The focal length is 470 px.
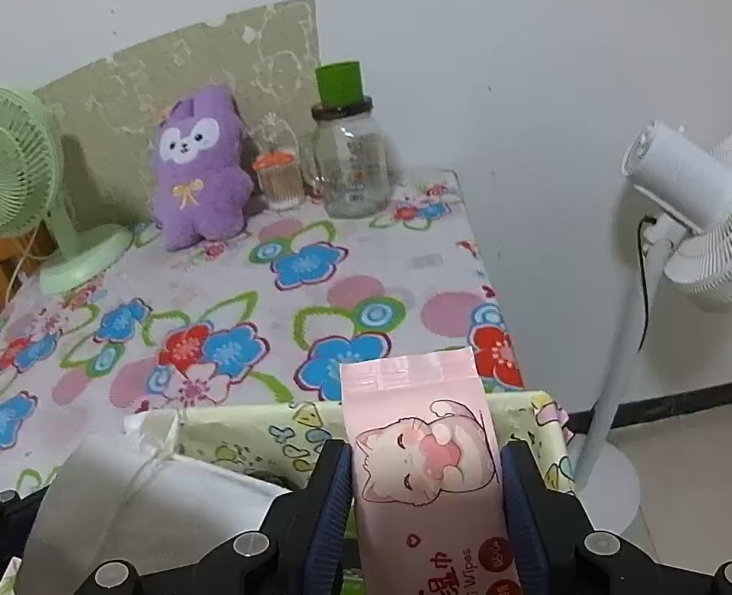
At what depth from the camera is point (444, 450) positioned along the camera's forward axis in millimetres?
113

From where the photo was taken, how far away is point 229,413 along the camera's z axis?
0.671ft

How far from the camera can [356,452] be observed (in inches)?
4.57

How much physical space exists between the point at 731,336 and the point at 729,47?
66.5cm

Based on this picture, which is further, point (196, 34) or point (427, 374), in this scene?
point (196, 34)

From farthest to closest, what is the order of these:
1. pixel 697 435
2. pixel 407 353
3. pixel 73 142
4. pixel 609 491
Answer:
pixel 697 435, pixel 609 491, pixel 73 142, pixel 407 353

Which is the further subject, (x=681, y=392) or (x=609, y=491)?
(x=681, y=392)

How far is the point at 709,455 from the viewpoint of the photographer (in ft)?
2.983

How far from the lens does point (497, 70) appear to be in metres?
0.591

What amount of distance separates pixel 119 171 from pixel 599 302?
87.4 cm

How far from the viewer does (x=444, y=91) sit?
2.017 ft

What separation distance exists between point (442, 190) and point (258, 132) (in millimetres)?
283

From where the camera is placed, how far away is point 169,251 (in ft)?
1.981

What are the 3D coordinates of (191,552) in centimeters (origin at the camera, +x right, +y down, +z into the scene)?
(-4.3, 5.8, 9.4)

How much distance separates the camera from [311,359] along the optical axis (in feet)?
1.228

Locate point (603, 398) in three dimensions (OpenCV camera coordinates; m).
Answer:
(0.455, 0.191, 0.811)

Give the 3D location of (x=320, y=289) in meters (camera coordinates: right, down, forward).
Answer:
(-0.045, -0.008, 0.457)

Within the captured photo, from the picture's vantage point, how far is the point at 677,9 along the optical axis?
49.2 cm

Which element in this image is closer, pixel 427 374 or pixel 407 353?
pixel 427 374

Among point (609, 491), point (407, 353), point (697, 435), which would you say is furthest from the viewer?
point (697, 435)

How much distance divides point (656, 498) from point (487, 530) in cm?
107.8

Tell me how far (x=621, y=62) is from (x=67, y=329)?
2.714 feet

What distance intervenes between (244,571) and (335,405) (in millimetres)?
128
